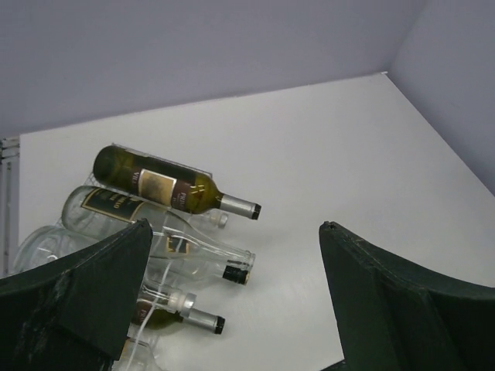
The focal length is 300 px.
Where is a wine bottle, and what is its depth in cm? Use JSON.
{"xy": [167, 183], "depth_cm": 49.8}
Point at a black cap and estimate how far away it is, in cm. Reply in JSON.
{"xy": [233, 273], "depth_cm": 55.2}
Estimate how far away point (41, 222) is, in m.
0.622
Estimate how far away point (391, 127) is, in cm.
88.8
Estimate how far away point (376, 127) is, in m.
0.882
